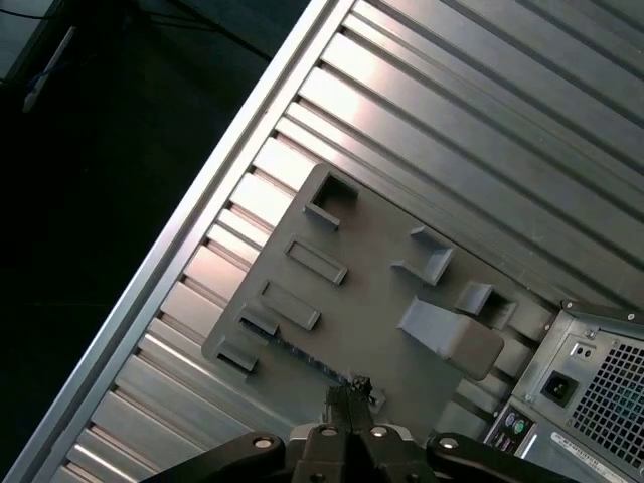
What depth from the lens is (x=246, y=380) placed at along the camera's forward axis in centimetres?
36.0

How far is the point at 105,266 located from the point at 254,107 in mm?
1013

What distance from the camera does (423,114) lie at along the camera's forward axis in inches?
14.87

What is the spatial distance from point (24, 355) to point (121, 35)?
1007 mm

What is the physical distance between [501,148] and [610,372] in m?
0.210

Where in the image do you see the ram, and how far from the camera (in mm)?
[301, 355], 359 mm

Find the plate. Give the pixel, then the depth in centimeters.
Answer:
[372,286], 36.4 centimeters

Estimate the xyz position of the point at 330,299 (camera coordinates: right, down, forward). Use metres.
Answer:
(0.009, 0.047, 0.362)

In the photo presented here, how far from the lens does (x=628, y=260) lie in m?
0.378

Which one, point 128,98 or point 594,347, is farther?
point 128,98

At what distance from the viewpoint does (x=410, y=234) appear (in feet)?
1.197

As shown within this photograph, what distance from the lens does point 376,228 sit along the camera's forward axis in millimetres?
366

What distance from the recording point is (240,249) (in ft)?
1.217

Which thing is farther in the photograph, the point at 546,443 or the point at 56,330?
the point at 56,330

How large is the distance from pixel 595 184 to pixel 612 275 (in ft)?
0.288

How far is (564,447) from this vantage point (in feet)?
0.903

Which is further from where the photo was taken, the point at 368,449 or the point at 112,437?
the point at 112,437

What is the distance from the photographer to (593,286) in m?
0.375

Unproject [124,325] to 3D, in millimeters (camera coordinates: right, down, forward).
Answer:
(-182, 73, 368)
